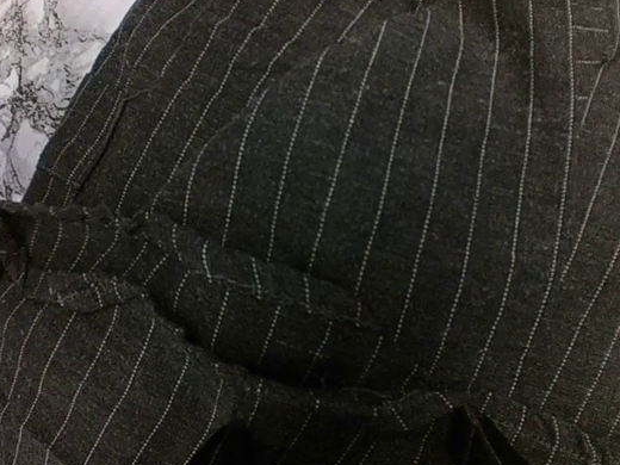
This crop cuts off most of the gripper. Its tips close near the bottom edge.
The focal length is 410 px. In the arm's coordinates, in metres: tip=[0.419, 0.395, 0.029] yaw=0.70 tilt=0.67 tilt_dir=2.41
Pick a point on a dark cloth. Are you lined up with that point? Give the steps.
Dark cloth: pixel (351, 200)
Going straight down, the gripper lands at: (349, 443)
Error right in the picture: about 0.001 m
Error up in the picture: about 0.065 m
Picture right, in the arm's axes = (cos(yaw), sin(yaw)) = (cos(0.70), sin(0.70)) = (0.765, 0.644)
Picture up, in the arm's axes = (-sin(yaw), cos(yaw)) = (-0.644, 0.765)
Move = error right * picture right + error up * picture up = 0.001 * (0.765, 0.644) + 0.065 * (-0.644, 0.765) = (-0.041, 0.050) m
New position = tip + move = (0.419, 0.395) + (-0.041, 0.050) = (0.378, 0.445) m
Distance to move = sqrt((-0.041)^2 + 0.050^2) = 0.065 m
Lined up (within 0.02 m)? 0.065 >= 0.02, so no
